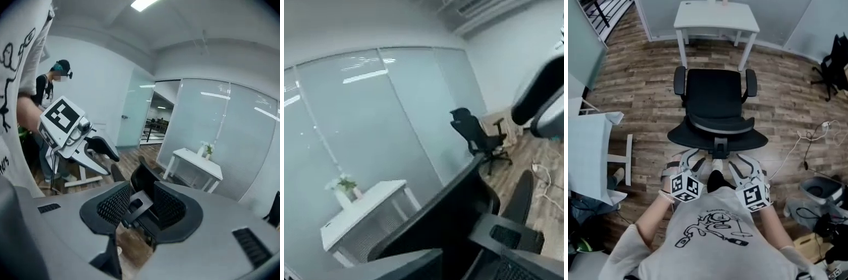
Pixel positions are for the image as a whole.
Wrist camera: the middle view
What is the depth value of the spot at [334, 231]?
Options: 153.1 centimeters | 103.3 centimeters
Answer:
103.3 centimeters
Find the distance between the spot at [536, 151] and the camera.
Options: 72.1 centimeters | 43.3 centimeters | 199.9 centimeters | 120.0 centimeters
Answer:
199.9 centimeters
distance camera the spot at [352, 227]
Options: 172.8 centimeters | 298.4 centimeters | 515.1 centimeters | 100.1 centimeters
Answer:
100.1 centimeters
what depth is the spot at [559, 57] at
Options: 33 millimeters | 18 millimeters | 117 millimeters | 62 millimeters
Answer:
117 millimeters
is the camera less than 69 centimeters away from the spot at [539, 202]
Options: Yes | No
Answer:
No
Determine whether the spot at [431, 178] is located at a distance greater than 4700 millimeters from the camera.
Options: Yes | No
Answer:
No
